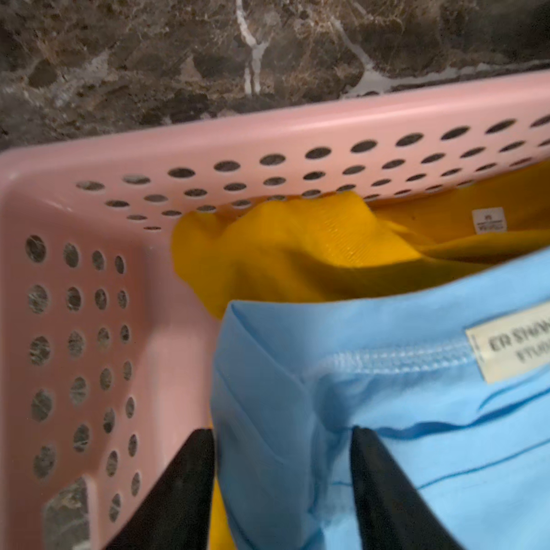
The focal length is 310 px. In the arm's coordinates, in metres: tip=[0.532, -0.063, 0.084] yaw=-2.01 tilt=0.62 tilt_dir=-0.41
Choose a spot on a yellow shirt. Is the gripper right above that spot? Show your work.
Yellow shirt: pixel (302, 252)
Spot straight below the gripper: (285, 393)
Offset right in the image ≈ 0.006 m
Offset up in the image ≈ 0.059 m
Image right, in the arm's axes = (cos(yaw), sin(yaw)) = (cos(-2.01), sin(-2.01)) = (-0.425, -0.905)
Image up, in the arm's axes = (-sin(yaw), cos(yaw)) = (0.905, -0.425)
Move = offset right · image right + offset up · image up = 0.006 · (-0.425, -0.905) + 0.059 · (0.905, -0.425) = (0.051, -0.031) m
New position = tip + move = (0.532, -0.063) + (0.051, -0.031) = (0.583, -0.094) m
Length of the move = √(0.051² + (-0.031)²) = 0.060 m
Lined up (within 0.02 m)? 0.060 ≥ 0.02, so no
